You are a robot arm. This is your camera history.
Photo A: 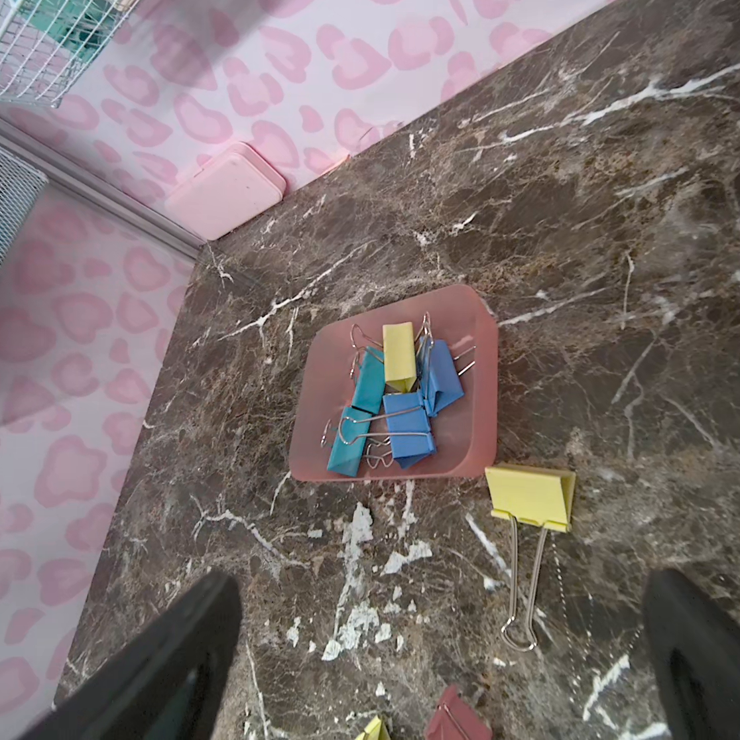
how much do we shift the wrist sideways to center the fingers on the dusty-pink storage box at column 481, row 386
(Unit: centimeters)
2.9 cm to the right
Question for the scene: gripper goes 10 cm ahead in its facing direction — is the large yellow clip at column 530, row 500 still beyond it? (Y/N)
Y
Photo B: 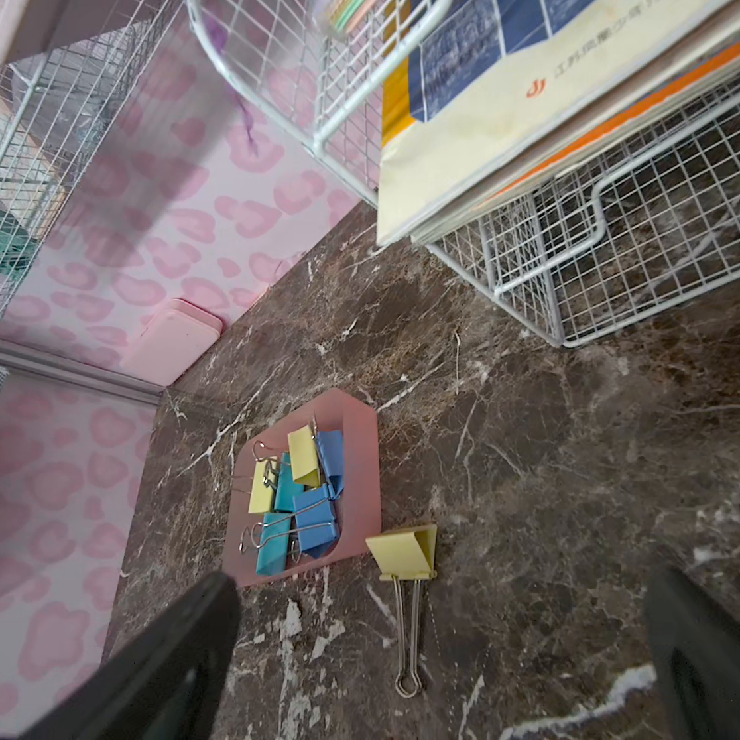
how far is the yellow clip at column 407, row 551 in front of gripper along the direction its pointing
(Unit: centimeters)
approx. 15.6 cm
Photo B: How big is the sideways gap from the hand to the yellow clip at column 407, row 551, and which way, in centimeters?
2.1 cm to the left
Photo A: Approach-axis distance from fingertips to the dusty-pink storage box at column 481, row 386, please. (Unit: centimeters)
approx. 19.3 cm
